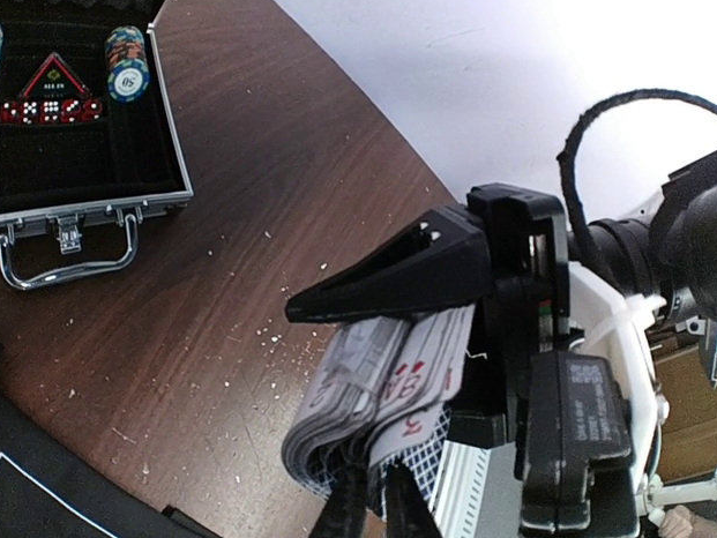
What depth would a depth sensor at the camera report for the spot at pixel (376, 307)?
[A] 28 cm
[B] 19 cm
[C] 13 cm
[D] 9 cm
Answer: [C] 13 cm
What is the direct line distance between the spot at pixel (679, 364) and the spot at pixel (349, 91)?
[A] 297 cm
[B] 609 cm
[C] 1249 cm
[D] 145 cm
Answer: [A] 297 cm
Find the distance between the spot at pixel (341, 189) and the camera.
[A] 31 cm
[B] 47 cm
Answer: [B] 47 cm
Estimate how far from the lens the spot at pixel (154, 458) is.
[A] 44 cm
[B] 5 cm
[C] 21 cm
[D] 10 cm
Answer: [C] 21 cm
